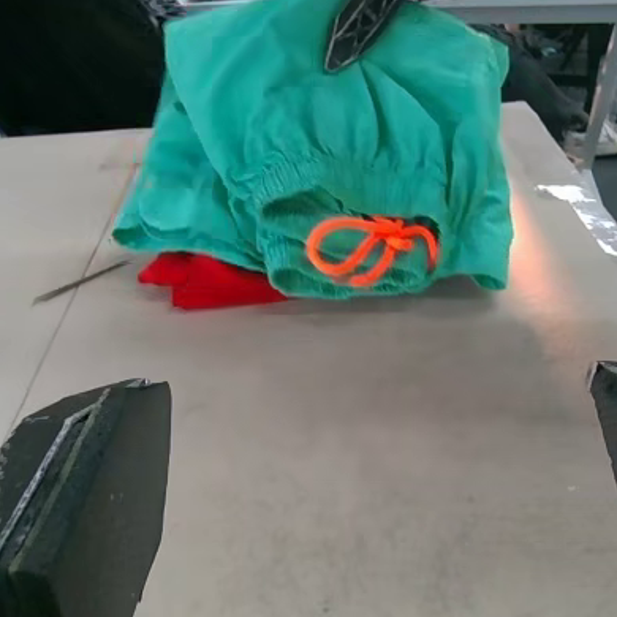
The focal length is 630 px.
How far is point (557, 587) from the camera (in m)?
0.237
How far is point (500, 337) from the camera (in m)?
0.363
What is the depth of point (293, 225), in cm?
35.1
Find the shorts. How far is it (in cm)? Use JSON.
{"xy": [329, 146], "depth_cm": 34.0}
